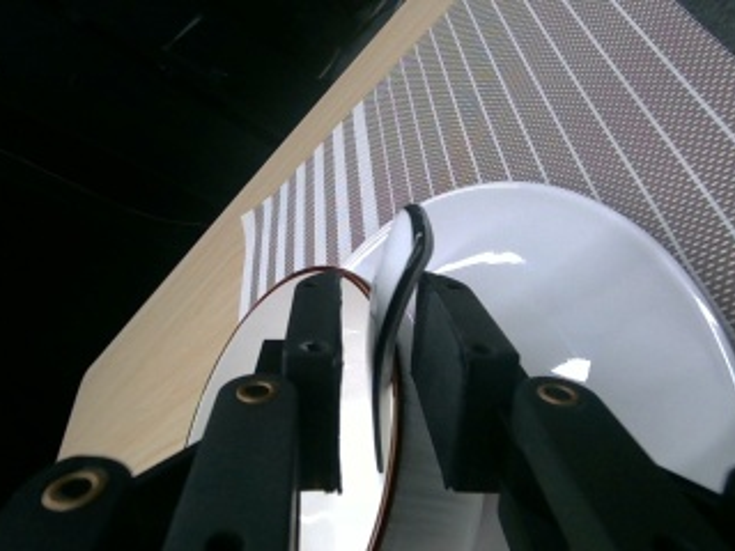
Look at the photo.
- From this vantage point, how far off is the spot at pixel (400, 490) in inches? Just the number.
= 3.6
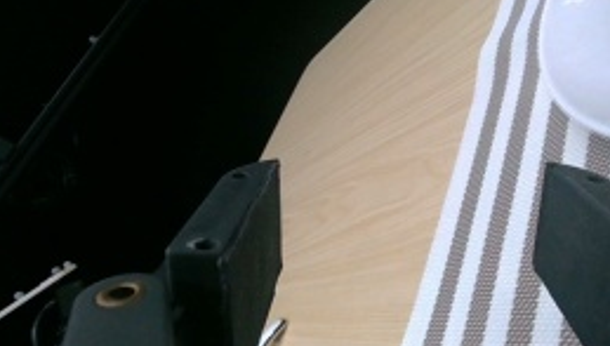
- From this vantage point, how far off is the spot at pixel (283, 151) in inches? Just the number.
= 25.9
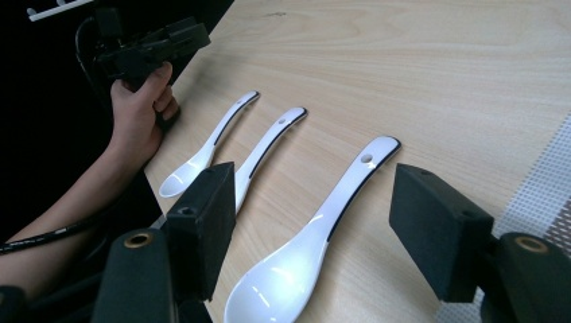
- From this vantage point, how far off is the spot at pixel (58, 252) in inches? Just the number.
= 13.1
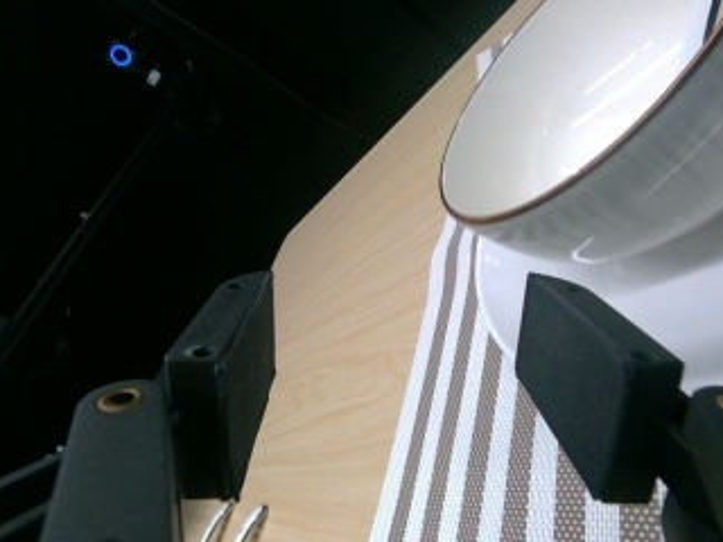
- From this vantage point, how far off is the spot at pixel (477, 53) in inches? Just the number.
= 18.3
